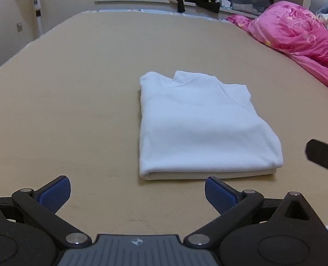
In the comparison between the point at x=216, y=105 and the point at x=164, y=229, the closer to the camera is the point at x=164, y=229.
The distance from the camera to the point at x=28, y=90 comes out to 18.5 in.
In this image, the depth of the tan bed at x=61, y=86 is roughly 19.4 in.
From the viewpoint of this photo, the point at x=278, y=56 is 39.6 in away.
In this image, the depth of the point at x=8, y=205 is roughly 3.0 in.
